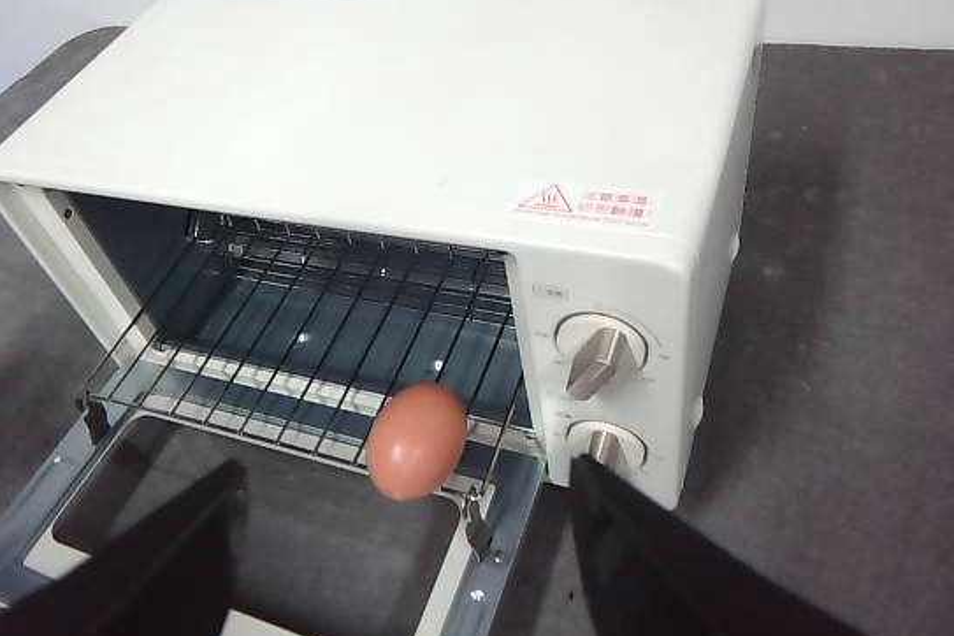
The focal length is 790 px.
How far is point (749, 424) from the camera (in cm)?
44.9
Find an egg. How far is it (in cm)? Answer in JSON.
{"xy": [417, 436], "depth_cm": 37.4}
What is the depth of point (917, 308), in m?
0.480
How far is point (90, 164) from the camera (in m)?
0.391
